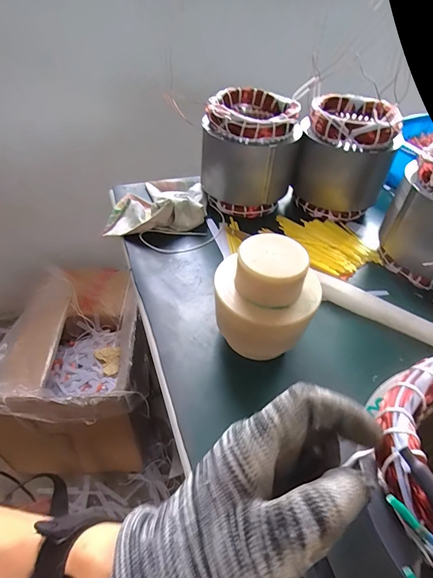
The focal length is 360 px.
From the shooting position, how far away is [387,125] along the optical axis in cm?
51.6

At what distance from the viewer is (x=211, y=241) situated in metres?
0.57

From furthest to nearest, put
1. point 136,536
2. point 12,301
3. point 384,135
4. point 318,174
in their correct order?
point 12,301 → point 318,174 → point 384,135 → point 136,536

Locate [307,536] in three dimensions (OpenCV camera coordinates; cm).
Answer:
(3.7, 10.1, 14.7)

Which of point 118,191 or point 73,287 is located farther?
point 73,287

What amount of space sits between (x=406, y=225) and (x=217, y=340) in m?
0.30

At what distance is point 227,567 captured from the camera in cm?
15.0

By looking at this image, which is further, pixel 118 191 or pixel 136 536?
pixel 118 191

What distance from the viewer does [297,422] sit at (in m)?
0.18

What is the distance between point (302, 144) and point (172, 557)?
0.56 meters

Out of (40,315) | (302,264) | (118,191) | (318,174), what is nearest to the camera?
(302,264)

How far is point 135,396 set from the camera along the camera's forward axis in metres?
0.74

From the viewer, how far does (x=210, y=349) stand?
43.0 cm

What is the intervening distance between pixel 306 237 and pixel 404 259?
143mm

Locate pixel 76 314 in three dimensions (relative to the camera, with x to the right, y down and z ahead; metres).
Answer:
(-0.402, 0.073, 1.036)

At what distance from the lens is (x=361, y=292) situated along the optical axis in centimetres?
48.4

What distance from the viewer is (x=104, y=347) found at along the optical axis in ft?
3.38

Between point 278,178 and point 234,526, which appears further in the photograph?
point 278,178

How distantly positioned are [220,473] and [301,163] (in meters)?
0.53

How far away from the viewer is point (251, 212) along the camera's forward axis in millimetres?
614

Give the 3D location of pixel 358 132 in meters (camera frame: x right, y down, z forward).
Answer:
(0.206, -0.226, 0.521)

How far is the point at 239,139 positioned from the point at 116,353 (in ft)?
2.27

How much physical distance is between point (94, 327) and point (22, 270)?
38.9 centimetres
